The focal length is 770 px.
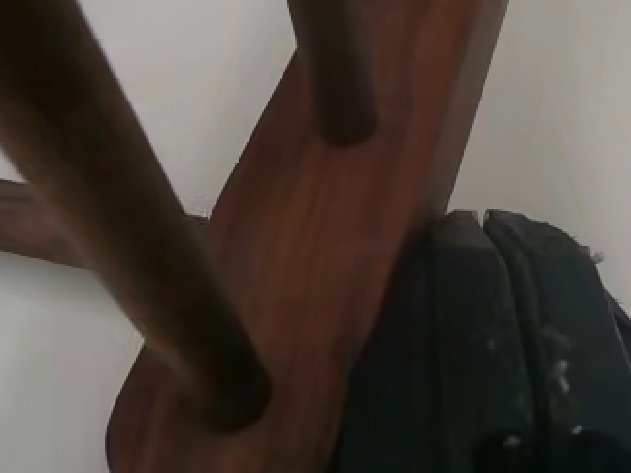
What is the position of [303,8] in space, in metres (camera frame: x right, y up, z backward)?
(-0.001, 0.024, -0.080)

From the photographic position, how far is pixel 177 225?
6.6cm

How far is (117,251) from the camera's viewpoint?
0.065 metres

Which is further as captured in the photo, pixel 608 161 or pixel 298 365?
pixel 608 161

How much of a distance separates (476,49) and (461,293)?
0.046m

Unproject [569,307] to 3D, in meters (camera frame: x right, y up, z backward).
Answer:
(0.023, -0.006, -0.067)

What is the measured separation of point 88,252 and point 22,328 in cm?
5.8

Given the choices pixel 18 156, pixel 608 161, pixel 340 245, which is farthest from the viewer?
pixel 608 161

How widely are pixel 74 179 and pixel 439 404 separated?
0.108 feet

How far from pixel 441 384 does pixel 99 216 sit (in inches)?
1.19

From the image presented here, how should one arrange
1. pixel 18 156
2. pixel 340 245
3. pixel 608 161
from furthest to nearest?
1. pixel 608 161
2. pixel 340 245
3. pixel 18 156

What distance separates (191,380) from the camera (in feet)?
0.226

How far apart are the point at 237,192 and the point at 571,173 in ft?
0.183

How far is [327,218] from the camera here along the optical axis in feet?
0.284

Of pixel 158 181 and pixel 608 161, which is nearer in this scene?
pixel 158 181

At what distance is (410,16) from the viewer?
0.103 m

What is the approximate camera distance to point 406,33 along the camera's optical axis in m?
0.101

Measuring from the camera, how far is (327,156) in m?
0.092

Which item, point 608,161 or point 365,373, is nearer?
point 365,373

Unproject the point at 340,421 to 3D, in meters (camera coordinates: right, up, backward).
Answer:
(0.002, -0.017, -0.072)

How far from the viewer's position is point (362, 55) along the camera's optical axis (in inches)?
3.38

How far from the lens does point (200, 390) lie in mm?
70
